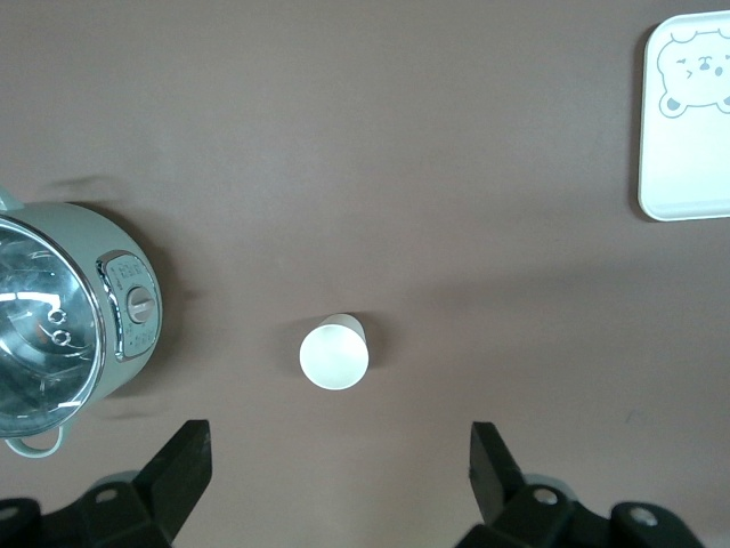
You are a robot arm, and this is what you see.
Seen from the camera, the surface at <374, 163> lies at a depth of 0.529 m.
As the crow flies, the surface at <273, 105> to the surface at <580, 264> is 0.417 m.
The depth at the surface at <103, 477> is 0.630 m.
In camera coordinates, the surface at <440, 338> has a depth of 0.568 m.
The camera is separated from the surface at <580, 264> by 0.541 m.
Seen from the camera, the surface at <521, 399> lies at a depth of 0.579 m.
The distance between the lens and the surface at <123, 88> is 0.524 m.
